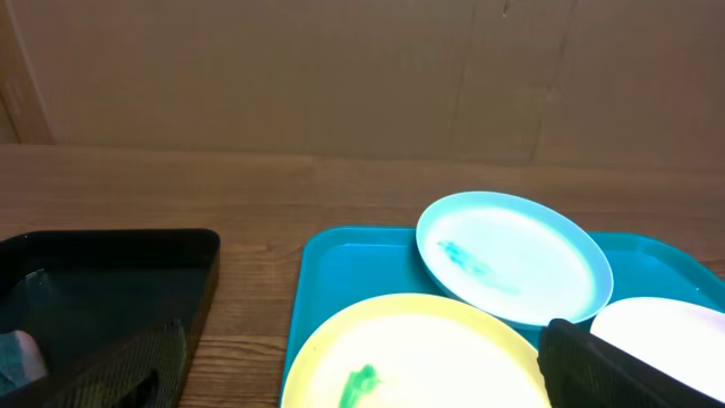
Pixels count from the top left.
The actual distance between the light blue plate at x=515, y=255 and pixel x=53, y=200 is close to 55 cm.
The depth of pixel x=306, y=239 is 41 cm.
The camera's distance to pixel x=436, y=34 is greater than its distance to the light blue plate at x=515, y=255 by 15 cm.
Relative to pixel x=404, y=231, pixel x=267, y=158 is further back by 18 cm.
